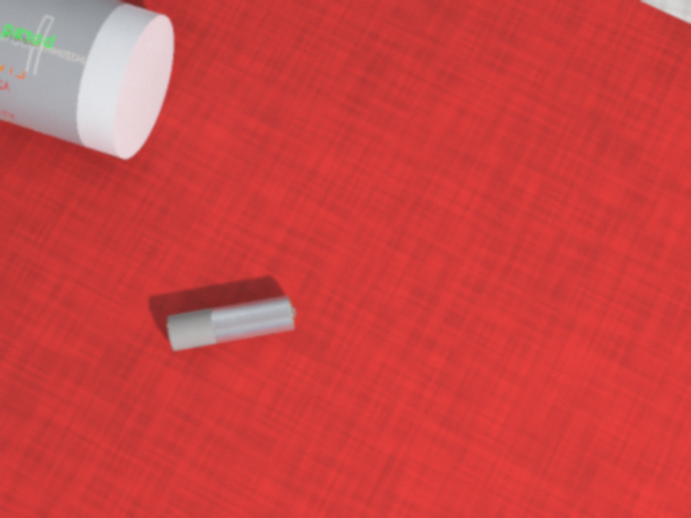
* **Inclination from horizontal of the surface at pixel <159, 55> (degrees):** 90 degrees
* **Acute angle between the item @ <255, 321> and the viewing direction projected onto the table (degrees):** 81 degrees
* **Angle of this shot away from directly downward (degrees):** 12 degrees
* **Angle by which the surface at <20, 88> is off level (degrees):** 46 degrees
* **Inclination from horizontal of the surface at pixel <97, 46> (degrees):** 2 degrees
